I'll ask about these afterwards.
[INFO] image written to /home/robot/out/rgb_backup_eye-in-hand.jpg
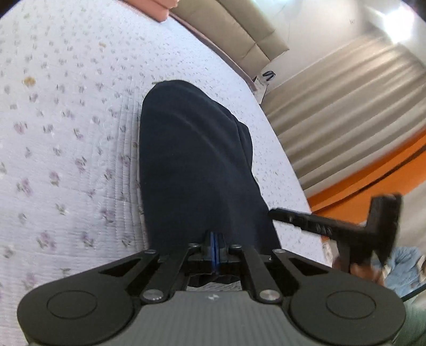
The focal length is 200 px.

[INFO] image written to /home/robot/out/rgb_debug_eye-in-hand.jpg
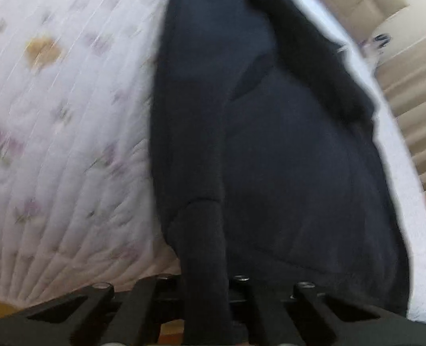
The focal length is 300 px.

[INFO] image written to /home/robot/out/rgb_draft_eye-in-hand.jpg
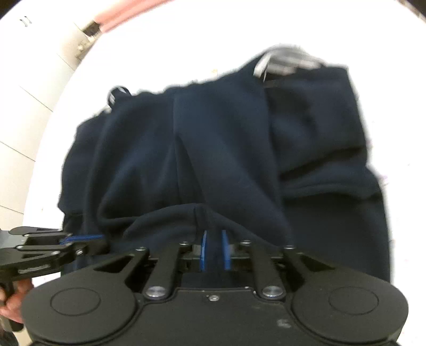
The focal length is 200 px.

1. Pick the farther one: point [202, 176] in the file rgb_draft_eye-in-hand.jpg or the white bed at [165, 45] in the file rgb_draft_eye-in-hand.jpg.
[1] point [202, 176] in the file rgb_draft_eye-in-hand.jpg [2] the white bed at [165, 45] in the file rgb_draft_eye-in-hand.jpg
2
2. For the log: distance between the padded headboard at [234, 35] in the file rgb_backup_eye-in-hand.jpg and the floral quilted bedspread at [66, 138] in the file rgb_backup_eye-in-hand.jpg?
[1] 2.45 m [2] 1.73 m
2
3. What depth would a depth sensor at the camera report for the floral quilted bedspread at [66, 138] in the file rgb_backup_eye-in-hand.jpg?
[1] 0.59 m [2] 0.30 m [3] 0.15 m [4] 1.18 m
3
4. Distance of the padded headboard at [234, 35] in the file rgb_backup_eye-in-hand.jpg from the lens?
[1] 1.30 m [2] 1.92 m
1
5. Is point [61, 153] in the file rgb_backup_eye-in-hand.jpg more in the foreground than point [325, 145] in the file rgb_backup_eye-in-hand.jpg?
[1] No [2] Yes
2
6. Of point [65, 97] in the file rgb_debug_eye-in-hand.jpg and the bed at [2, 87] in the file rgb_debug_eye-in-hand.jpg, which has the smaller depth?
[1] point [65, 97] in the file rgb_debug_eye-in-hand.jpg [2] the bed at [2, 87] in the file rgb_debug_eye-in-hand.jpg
2
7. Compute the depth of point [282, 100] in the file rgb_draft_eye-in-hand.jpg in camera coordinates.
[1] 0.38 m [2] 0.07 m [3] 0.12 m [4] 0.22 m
4
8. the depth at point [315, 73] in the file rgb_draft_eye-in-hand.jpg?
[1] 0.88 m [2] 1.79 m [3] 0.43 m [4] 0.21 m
4
